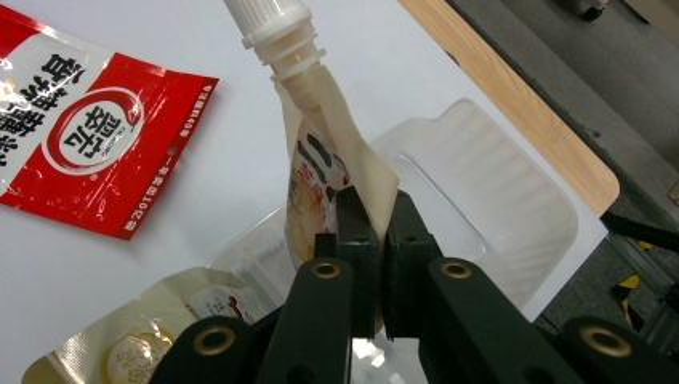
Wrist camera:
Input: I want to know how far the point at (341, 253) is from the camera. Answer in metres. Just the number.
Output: 0.079
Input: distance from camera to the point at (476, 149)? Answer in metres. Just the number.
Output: 0.278
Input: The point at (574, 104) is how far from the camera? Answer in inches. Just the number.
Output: 51.0
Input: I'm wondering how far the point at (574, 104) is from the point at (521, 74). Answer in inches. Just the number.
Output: 9.0
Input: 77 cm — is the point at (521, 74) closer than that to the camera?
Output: nope
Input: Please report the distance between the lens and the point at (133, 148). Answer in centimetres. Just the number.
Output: 28.1
